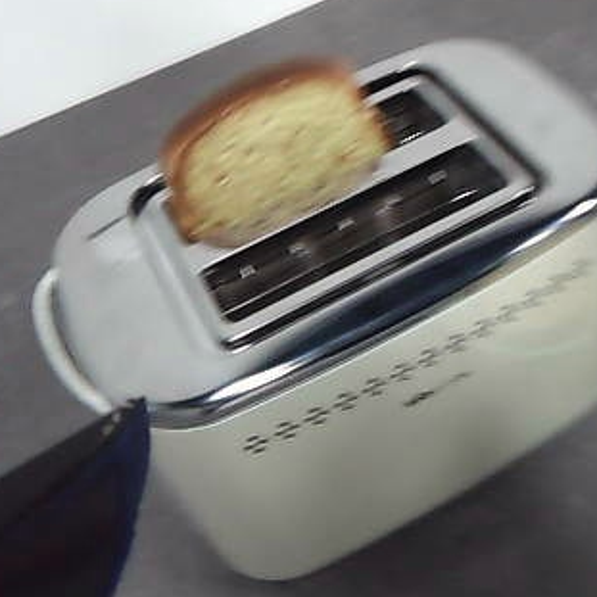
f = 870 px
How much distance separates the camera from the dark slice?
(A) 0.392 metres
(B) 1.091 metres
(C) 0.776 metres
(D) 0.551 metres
A

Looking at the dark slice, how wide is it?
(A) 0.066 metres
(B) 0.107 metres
A

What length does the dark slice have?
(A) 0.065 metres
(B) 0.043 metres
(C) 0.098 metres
C

